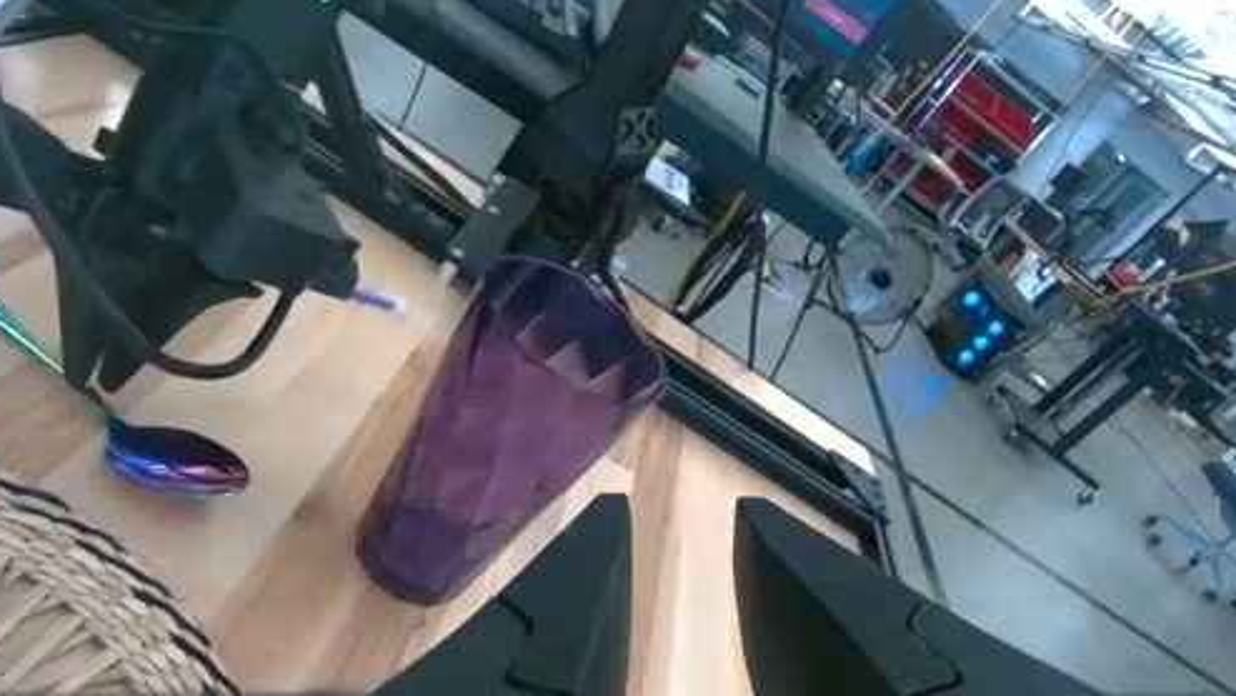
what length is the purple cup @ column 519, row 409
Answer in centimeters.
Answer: 16.8
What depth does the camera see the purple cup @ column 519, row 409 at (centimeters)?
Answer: 31.4
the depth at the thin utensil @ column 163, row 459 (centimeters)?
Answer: 34.3
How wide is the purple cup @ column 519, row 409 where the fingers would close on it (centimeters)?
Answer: 7.0
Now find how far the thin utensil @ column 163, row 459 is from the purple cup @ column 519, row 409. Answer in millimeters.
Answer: 159
